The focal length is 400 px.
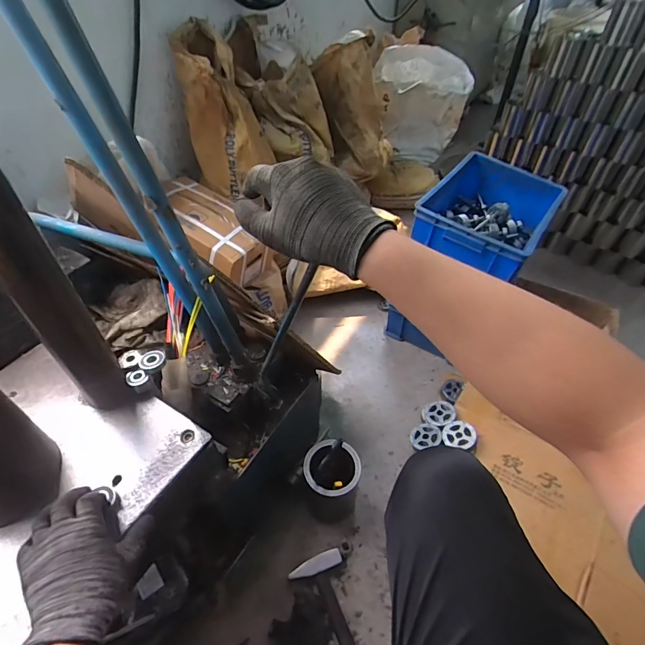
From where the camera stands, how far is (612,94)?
4.107 ft

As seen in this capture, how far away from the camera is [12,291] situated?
44.1 cm

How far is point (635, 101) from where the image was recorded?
3.984ft

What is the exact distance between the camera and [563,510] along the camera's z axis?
34.04 inches

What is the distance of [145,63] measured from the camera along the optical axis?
1088 millimetres

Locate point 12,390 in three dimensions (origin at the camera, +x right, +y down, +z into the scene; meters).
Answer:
(-0.497, 0.109, 0.636)

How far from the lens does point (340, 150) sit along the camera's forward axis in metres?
1.49

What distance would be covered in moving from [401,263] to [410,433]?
2.654ft

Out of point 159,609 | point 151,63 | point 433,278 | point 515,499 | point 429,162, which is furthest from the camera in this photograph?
point 429,162

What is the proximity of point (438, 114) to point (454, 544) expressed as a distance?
1802 millimetres

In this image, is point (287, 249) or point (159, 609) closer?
point (287, 249)

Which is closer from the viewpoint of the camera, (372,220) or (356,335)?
(372,220)

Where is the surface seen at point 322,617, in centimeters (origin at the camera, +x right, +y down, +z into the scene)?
(-0.1, 59.2, 79.7)

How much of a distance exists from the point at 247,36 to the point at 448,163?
3.732 feet

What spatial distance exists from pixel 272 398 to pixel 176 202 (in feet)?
2.22

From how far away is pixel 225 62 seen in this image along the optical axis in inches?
46.55

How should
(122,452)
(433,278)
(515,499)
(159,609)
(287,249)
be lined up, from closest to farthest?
(433,278), (287,249), (122,452), (159,609), (515,499)

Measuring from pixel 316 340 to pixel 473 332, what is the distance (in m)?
1.06

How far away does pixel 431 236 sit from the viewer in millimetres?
1006

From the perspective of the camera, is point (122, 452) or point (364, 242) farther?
point (122, 452)

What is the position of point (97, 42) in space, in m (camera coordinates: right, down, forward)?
(-0.562, -0.698, 0.991)

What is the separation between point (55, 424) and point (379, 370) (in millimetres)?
867

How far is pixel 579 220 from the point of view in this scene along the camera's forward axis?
1.53 meters
